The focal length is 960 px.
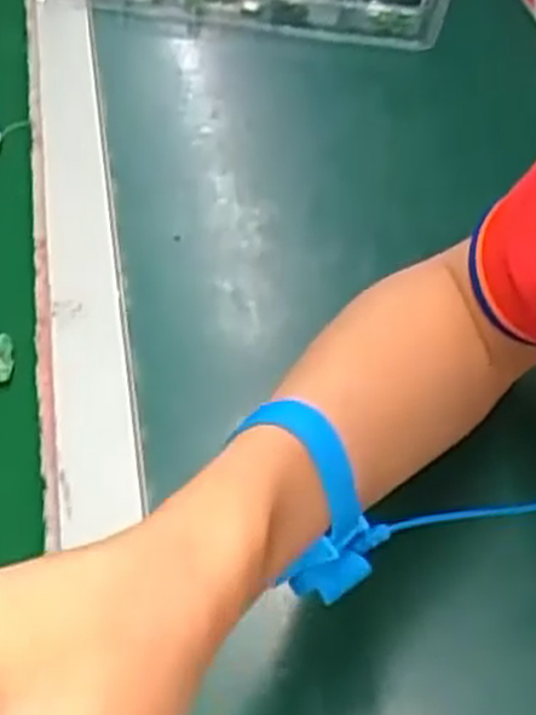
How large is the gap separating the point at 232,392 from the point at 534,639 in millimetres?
183

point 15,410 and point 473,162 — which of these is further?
point 15,410

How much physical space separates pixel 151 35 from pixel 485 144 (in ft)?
0.834

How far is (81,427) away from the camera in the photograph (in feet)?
1.554

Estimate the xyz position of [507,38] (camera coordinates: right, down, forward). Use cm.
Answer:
(15.8, -21.0, 62.1)

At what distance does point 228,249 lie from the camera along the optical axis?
54.6cm

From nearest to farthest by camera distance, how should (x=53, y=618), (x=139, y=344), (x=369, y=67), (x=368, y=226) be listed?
1. (x=53, y=618)
2. (x=139, y=344)
3. (x=368, y=226)
4. (x=369, y=67)

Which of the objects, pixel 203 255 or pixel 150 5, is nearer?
pixel 203 255

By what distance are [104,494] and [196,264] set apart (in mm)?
148

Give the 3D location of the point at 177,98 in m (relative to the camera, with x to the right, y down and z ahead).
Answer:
(-0.060, -0.171, 0.623)

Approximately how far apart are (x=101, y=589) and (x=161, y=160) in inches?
15.45

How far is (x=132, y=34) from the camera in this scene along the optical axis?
67.0 cm

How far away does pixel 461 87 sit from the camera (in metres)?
0.603

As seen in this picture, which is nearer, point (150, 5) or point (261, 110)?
point (261, 110)

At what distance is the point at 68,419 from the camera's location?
478 mm

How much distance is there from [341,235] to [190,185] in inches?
3.72

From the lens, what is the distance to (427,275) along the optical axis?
412 millimetres

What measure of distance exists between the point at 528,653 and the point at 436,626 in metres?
0.039

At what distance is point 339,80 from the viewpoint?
61.8 centimetres

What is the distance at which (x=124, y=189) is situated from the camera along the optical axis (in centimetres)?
54.2

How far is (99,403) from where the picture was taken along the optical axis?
0.484m

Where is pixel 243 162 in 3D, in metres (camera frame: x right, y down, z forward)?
(-0.014, -0.116, 0.568)

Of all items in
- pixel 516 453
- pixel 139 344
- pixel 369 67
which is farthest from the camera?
pixel 369 67
